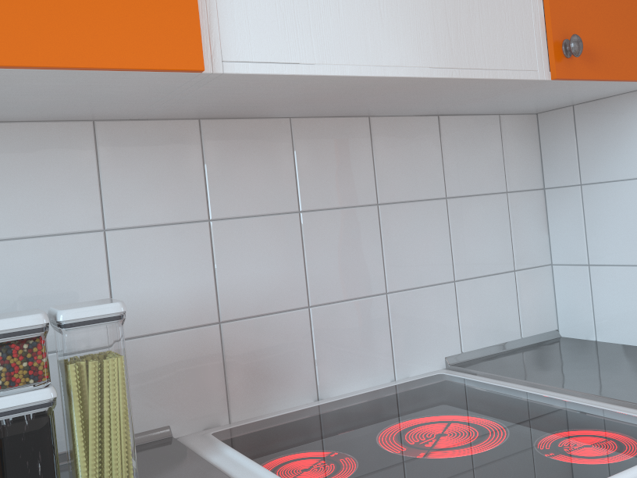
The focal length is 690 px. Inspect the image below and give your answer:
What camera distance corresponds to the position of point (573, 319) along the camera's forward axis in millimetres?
1652

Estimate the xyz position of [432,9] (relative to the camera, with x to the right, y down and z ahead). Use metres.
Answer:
(0.18, -0.36, 1.08)

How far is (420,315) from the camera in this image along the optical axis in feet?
4.89

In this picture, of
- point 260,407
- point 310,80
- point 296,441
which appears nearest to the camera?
point 310,80

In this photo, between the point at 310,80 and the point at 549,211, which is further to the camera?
the point at 549,211

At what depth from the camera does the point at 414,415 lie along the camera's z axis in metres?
1.18

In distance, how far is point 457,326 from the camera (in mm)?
1541

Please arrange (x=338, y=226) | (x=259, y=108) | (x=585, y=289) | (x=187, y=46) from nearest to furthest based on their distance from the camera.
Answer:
(x=187, y=46)
(x=259, y=108)
(x=338, y=226)
(x=585, y=289)

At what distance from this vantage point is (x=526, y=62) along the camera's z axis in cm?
118

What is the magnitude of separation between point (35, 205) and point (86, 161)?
11 cm

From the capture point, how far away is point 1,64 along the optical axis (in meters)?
0.76

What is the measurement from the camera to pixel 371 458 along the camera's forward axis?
3.28ft

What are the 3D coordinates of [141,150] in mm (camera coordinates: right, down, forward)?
(-306, -153, 1195)

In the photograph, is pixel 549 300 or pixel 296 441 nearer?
pixel 296 441

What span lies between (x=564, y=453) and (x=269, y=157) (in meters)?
0.72

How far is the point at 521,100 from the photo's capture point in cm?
143

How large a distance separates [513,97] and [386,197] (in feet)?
1.06

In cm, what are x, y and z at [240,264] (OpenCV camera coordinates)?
(-14, 5, 128)

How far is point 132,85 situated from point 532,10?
2.31 ft

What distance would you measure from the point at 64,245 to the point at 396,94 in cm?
61

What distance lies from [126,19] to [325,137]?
611 mm

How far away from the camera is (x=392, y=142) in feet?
4.80
